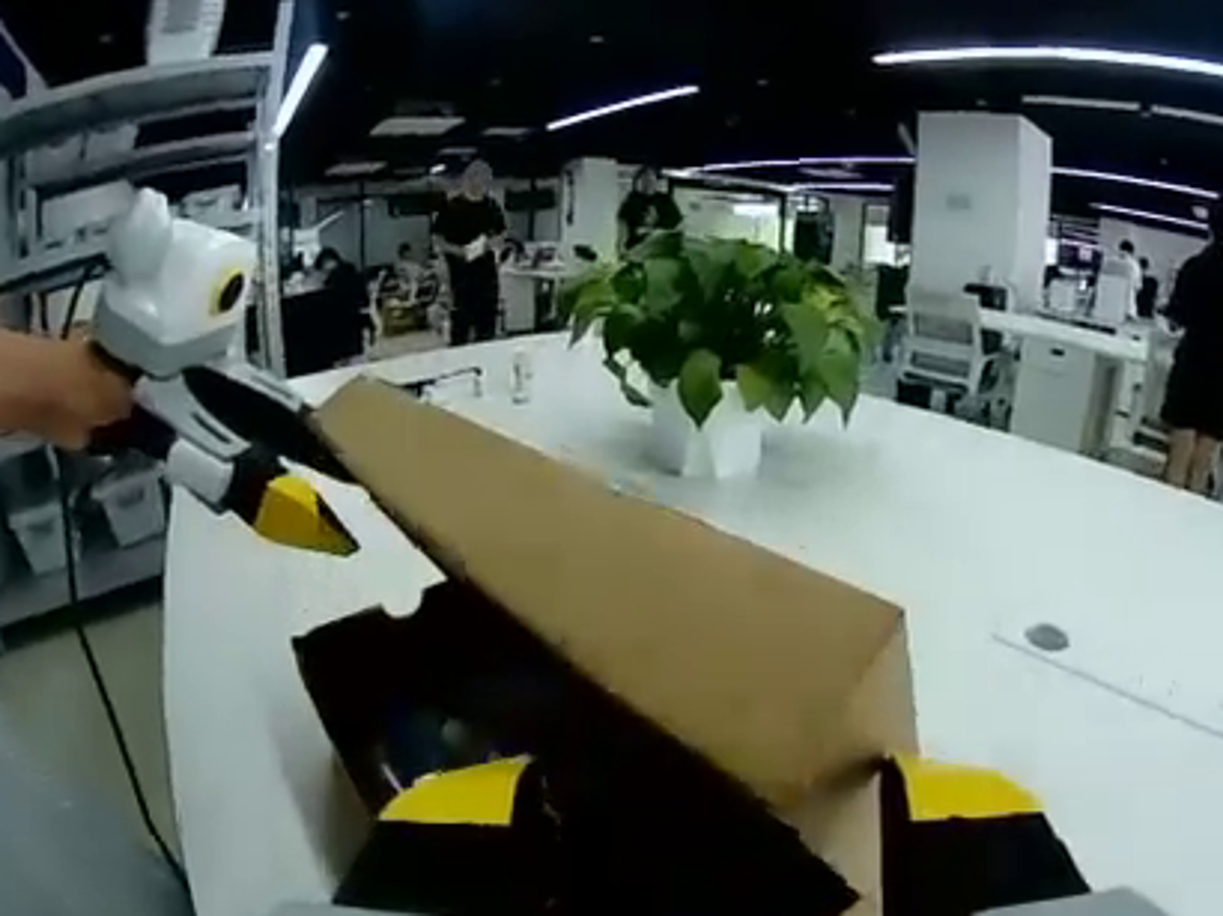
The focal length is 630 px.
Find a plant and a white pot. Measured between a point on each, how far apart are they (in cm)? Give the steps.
Plant: at (708, 314), depth ≈ 65.4 cm
White pot: at (720, 449), depth ≈ 76.1 cm
Offset across the image ≈ 13.8 cm
Depth offset = 76.1 − 65.4 = 10.7 cm
Straight-line distance = √(offset across the image² + depth offset²) = √(13.8² + 10.7²) = 17.5 cm
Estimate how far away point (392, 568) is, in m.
0.544
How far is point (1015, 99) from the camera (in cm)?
415.5
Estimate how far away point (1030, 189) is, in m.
4.617
